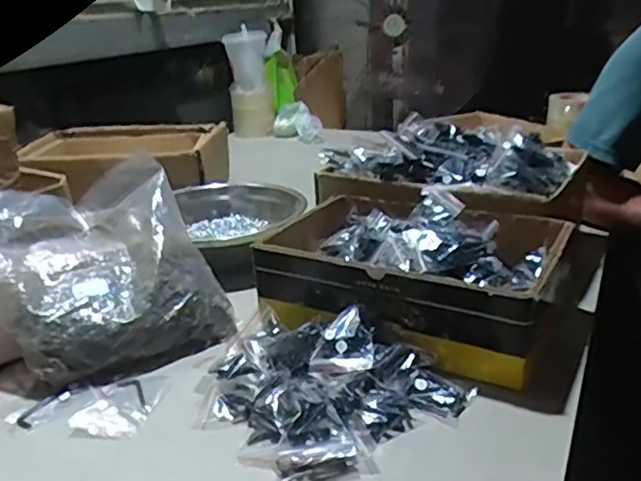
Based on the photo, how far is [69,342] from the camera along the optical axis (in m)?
0.604

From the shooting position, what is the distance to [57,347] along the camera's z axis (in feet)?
1.971

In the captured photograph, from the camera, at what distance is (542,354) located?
0.630m

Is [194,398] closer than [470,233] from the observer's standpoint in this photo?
Yes

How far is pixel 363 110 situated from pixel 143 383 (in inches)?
75.35

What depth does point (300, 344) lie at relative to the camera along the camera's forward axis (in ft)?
1.969

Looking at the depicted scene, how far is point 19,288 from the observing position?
0.620 meters

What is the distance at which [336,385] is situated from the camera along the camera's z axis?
0.538 m

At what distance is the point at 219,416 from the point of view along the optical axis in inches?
21.88

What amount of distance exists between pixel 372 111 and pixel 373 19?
0.403 metres

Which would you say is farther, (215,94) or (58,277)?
(215,94)

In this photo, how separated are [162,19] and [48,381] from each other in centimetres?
101.3

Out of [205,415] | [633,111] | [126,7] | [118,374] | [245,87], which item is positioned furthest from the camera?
[245,87]

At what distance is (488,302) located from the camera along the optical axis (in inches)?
21.66

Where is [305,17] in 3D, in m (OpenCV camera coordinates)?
(-0.055, -0.837, 2.330)

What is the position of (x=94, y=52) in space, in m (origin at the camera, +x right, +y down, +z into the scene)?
(-0.500, -0.415, 1.375)

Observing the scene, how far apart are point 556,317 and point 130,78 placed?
5.352 ft

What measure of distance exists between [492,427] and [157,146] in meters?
0.867

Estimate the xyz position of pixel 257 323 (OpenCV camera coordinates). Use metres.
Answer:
(-0.072, 0.095, 0.709)

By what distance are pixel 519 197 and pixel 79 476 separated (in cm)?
52.0

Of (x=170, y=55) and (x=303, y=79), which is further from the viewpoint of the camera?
(x=170, y=55)

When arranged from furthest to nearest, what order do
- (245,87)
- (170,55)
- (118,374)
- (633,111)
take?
(170,55) > (245,87) > (633,111) > (118,374)

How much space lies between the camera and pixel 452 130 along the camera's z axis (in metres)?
0.827
